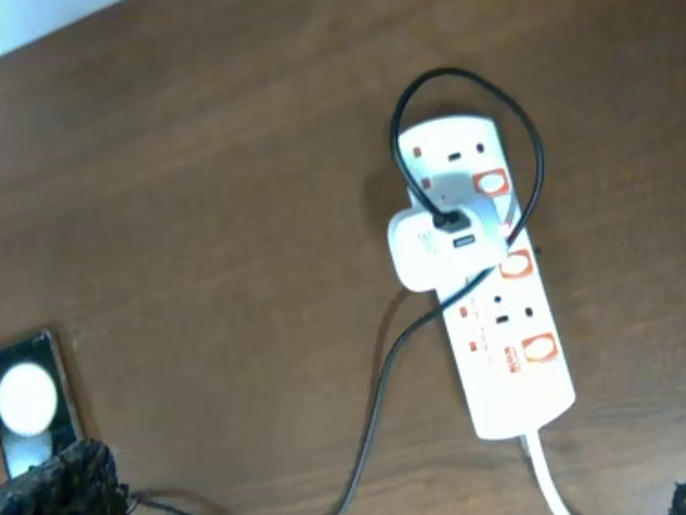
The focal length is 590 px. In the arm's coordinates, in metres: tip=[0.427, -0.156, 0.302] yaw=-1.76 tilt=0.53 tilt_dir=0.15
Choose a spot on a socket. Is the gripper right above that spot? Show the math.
Socket: pixel (502, 325)
Where the gripper would land: (495, 347)
Offset right in the picture ≈ 0.004 m
Offset up in the picture ≈ 0.014 m
Picture right, in the arm's axes = (cos(yaw), sin(yaw)) = (cos(-1.76), sin(-1.76)) = (-0.188, -0.982)
Picture up, in the arm's axes = (-sin(yaw), cos(yaw)) = (0.982, -0.188)
Move = offset right · picture right + offset up · picture up = 0.004 · (-0.188, -0.982) + 0.014 · (0.982, -0.188) = (0.013, -0.007) m
Goal = tip + move = (0.427, -0.156) + (0.013, -0.007) = (0.440, -0.163) m
Distance to move = √(0.013² + (-0.007)²) = 0.015 m
Lined up (within 0.02 m)? 0.015 < 0.02, so yes
